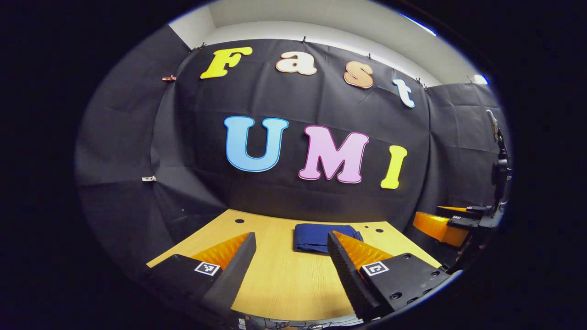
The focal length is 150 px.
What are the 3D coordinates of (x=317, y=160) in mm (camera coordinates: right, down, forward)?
(121, -41, 726)

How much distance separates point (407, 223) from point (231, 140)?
1.407m

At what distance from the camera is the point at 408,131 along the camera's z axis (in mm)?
730

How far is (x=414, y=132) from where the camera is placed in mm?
732

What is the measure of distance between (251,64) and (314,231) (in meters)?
1.103

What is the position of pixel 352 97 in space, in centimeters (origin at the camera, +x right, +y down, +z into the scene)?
(33.8, -44.8, 69.8)

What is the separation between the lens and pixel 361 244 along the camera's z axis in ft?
0.336

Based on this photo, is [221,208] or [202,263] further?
[221,208]

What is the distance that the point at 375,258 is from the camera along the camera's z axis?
2.93 inches

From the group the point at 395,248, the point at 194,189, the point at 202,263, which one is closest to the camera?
the point at 202,263

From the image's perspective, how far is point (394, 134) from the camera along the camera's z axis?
72.6 cm

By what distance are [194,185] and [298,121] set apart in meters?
0.723

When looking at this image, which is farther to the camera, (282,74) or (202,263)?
(282,74)

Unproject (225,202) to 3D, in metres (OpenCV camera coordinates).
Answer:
(-0.406, 0.241, 0.800)

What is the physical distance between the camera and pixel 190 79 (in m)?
0.588

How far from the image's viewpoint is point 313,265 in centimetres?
45.0

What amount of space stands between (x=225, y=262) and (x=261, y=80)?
84.7cm

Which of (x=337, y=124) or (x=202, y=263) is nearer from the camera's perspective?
(x=202, y=263)

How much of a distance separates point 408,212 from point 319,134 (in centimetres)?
93.9

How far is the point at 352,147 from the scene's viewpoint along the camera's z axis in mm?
724

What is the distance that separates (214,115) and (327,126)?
0.602 meters

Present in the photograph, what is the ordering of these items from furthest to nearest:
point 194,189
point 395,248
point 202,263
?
point 194,189, point 395,248, point 202,263

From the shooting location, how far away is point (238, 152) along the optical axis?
0.701m
